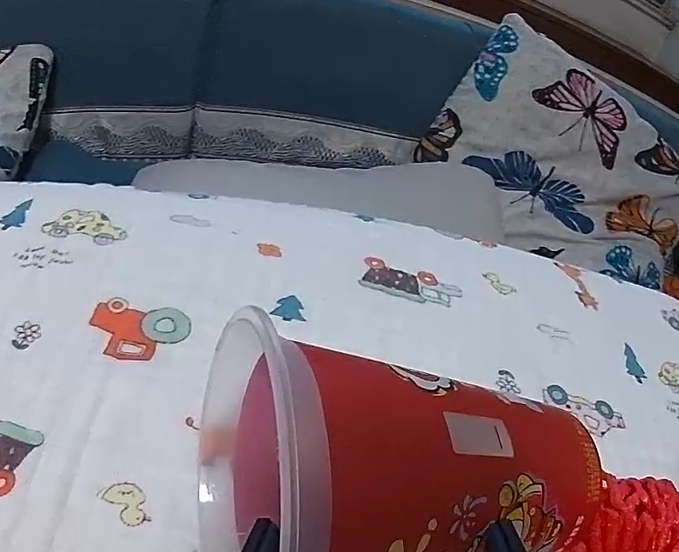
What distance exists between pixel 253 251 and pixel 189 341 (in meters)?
0.071

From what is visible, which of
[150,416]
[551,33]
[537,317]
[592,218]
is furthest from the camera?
[551,33]

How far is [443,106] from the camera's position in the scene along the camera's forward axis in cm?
95.4

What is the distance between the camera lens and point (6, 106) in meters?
0.785

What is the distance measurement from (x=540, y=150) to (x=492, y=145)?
0.090 m

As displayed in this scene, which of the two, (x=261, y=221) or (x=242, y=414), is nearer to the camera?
(x=242, y=414)

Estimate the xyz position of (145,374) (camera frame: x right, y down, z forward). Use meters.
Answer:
(-0.078, 0.036, 0.192)

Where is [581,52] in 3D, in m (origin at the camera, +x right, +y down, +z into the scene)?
(0.598, -0.623, 1.156)

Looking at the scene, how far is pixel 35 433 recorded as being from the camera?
0.526 ft

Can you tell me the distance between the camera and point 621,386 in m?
0.259

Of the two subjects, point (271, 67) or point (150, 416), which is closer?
point (150, 416)

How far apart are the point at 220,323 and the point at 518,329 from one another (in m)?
0.159

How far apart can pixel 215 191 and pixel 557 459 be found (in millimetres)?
689

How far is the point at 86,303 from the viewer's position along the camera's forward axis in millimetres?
214

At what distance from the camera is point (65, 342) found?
195 millimetres

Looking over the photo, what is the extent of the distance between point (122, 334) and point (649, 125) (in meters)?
1.072

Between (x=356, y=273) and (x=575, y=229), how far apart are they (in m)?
0.740

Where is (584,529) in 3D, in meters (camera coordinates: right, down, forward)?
(0.080, 0.080, 0.139)

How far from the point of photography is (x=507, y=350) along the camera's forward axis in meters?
0.254

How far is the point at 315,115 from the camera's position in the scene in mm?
972

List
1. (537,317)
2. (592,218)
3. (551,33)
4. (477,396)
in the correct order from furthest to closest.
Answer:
1. (551,33)
2. (592,218)
3. (537,317)
4. (477,396)

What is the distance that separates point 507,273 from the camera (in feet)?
1.024
